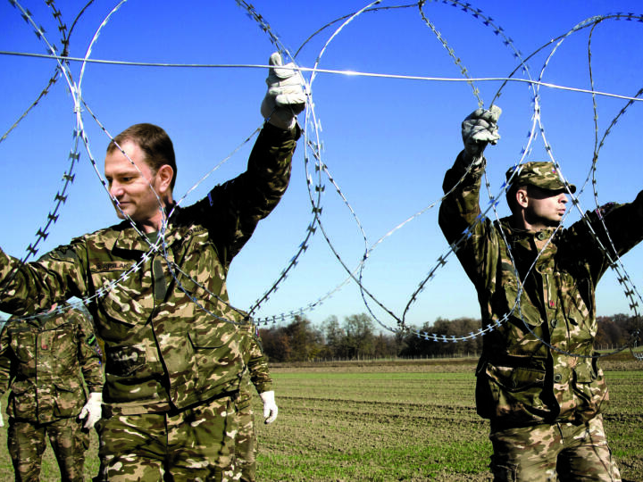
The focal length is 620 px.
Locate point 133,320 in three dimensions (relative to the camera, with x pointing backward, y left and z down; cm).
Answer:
(-327, 97, 41)

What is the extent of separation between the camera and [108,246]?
3.47m

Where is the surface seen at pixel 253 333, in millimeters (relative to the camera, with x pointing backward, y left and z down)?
(-5289, 575, 782)

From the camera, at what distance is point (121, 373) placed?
127 inches

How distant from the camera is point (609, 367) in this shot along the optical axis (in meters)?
31.1

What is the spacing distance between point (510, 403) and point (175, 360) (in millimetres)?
1937

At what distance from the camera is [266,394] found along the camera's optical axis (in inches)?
221

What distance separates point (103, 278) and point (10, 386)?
495cm

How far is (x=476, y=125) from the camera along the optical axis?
3.53 meters

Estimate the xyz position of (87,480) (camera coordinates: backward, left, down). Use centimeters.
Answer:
(-970, 357, 368)

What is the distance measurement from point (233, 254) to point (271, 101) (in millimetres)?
1038

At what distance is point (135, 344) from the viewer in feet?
10.6

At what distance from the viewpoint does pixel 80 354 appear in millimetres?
7789

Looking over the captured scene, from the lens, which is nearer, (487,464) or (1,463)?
(487,464)

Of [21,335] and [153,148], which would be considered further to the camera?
[21,335]

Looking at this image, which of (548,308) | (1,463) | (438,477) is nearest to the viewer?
(548,308)

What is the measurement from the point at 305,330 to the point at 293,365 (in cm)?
406

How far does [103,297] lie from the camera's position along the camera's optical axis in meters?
3.34

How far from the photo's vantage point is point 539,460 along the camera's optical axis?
11.6 ft

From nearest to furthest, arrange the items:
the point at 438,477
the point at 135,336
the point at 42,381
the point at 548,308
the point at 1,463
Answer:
the point at 135,336
the point at 548,308
the point at 42,381
the point at 438,477
the point at 1,463

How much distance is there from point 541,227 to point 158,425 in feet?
9.04

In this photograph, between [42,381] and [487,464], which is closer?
[42,381]

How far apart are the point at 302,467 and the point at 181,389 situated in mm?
7354
